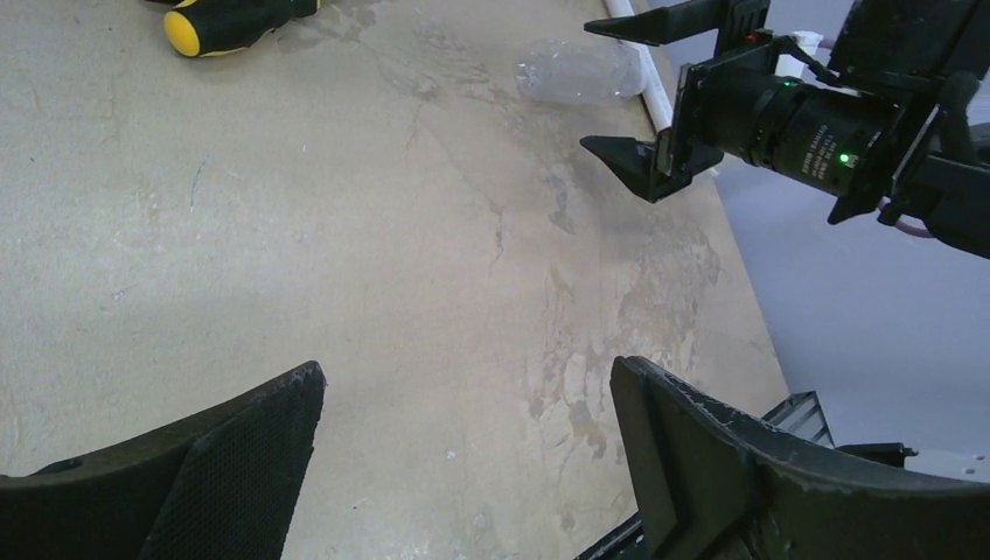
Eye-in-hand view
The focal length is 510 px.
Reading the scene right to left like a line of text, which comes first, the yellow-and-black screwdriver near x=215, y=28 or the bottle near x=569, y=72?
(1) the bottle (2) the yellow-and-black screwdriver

1

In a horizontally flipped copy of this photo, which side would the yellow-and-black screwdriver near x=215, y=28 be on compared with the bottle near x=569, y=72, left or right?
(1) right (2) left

1

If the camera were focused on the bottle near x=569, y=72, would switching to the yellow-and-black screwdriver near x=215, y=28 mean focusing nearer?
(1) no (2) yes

2

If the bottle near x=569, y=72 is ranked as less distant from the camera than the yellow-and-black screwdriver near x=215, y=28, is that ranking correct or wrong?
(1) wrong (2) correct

1

